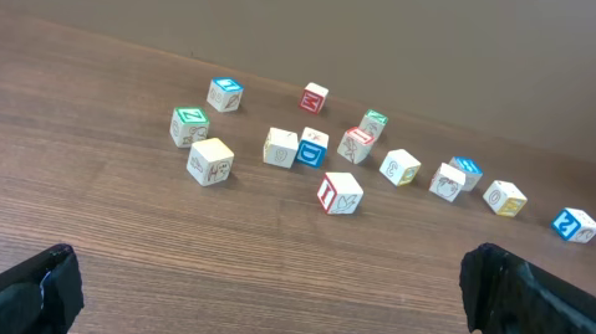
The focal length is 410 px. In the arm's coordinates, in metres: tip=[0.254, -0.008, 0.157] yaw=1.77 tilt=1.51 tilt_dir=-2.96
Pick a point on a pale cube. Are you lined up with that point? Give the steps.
Pale cube: at (209, 164)
Going straight down, the gripper lands: below the picture
Error right in the picture ≈ -0.018 m
Error up in the picture ≈ 0.232 m
Picture right, in the arm's axes = (cos(yaw), sin(yaw)) = (cos(1.77), sin(1.77)) = (-0.198, 0.980)
Picture up, in the arm's axes = (-sin(yaw), cos(yaw)) = (-0.980, -0.198)
Move = error right × picture right + error up × picture up = -0.018 × (-0.198, 0.980) + 0.232 × (-0.980, -0.198) = (-0.224, -0.064) m
New position = tip + move = (0.254, -0.008) + (-0.224, -0.064) = (0.030, -0.072) m
Length of the move = √((-0.224)² + (-0.064)²) = 0.233 m
Lined up (within 0.02 m)? 0.233 ≥ 0.02, so no
